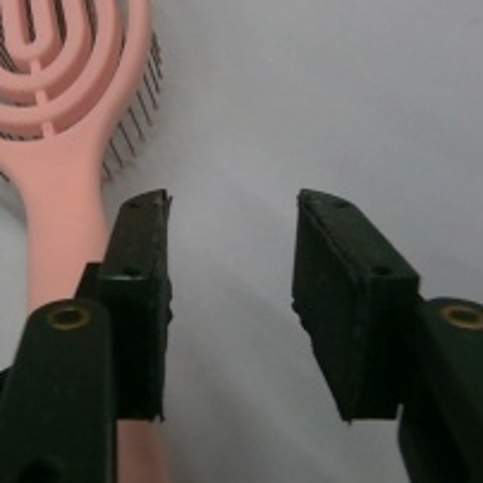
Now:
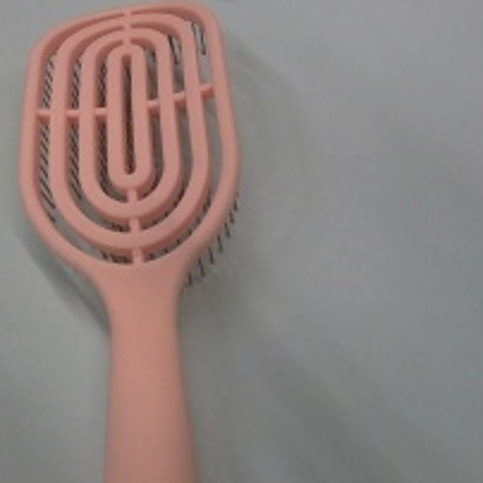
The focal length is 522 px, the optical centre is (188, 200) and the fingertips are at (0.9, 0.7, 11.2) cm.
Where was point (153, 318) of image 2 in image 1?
[71, 190]
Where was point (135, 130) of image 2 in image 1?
[32, 0]
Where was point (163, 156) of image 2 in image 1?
[65, 19]
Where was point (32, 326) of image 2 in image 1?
out of view
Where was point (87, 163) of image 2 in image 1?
out of view
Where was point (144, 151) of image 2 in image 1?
[44, 18]
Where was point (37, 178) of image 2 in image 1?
out of view
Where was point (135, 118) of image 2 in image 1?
out of view
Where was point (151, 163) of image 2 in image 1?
[53, 29]
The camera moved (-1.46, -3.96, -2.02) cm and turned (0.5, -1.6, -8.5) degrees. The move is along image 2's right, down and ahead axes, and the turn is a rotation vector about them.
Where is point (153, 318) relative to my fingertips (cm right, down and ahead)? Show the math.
In image 1: (71, 190)
Lens distortion: small
With the camera's turn undone = (71, 190) rotated by (-0.5, 1.6, 8.5) degrees = (89, 179)
Shift in y = 179 - 318 = -139 px
Pixels from centre = 179 - 200 = -21 px
Depth = (focal length * move down - pixels from centre * move ahead) / shift = (522 * (-3.96) - (-21) * (-2.02)) / (-139) = (-2067.12 - 42.42) / (-139) = -2109.54 / (-139) = 15.2 cm
Right of the camera = (x - centre x) * depth / focal length = (153 - 188) * 15.2 / 522 = -1.0 cm
Down from the camera = (y - centre y) * depth / focal length = (318 - 200) * 15.2 / 522 = 3.4 cm
Offset = (right, down, depth) - fingertips = (-1.0, 3.4, 15.2) - (0.9, 0.7, 11.2) = (-1.9, 2.7, 4.0) cm
Between the fingers? no
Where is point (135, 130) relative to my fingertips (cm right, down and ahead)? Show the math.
In image 1: (32, 0)
Lens distortion: small
With the camera's turn undone = (32, 0) rotated by (-0.5, 1.6, 8.5) degrees = (79, -13)
Shift in y = -13 - 130 = -143 px
Pixels from centre = -13 - 200 = -213 px
Depth = (focal length * move down - pixels from centre * move ahead) / shift = (522 * (-3.96) - (-213) * (-2.02)) / (-143) = (-2067.12 - 430.26) / (-143) = -2497.38 / (-143) = 17.5 cm
Right of the camera = (x - centre x) * depth / focal length = (135 - 188) * 17.5 / 522 = -1.8 cm
Down from the camera = (y - centre y) * depth / focal length = (130 - 200) * 17.5 / 522 = -2.3 cm
Offset = (right, down, depth) - fingertips = (-1.8, -2.3, 17.5) - (0.9, 0.7, 11.2) = (-2.7, -3.0, 6.3) cm
Between the fingers? no
